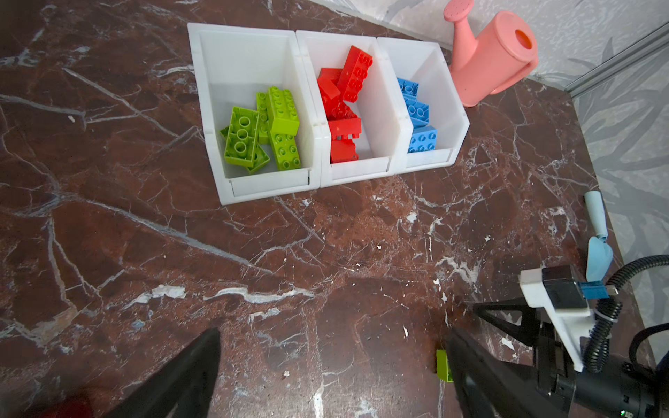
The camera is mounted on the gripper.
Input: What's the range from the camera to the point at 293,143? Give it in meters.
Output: 0.318 metres.
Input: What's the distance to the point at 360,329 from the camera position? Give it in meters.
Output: 0.307 metres.
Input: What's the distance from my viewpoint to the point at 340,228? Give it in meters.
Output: 0.333 metres.
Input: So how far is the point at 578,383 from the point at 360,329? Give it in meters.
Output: 0.225 metres.
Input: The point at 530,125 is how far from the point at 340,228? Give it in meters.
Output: 0.541 metres.
